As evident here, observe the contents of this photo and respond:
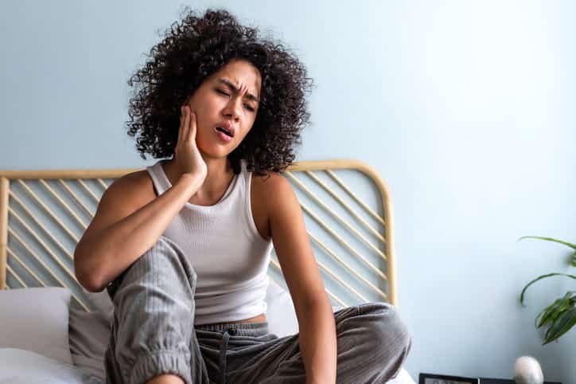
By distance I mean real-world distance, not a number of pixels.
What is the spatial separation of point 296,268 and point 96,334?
78 centimetres

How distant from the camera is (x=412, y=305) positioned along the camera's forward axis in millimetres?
2271

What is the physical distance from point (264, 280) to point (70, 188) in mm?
964

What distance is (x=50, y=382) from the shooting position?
4.15 ft

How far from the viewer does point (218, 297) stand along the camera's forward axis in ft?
4.88

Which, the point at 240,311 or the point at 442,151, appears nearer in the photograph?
the point at 240,311

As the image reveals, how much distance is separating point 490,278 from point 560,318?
0.26 meters

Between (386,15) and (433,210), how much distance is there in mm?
648

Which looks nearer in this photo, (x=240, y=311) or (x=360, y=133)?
(x=240, y=311)

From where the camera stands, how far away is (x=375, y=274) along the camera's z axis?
2270mm

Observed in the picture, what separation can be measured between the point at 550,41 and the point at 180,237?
4.85ft

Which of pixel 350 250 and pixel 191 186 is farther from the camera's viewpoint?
pixel 350 250

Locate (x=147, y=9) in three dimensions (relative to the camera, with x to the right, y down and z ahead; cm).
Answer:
(-45, -59, 229)

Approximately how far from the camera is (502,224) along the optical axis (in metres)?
2.28

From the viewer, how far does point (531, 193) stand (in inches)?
90.0

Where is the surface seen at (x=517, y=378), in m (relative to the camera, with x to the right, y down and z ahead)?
(0.66, 0.54, 2.05)

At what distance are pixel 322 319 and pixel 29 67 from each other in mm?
1473

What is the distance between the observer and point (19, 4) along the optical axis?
7.52 ft

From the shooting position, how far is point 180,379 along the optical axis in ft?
3.50

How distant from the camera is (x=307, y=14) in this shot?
2.29 metres

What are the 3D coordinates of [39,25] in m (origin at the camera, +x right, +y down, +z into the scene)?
(-0.80, -0.54, 2.29)
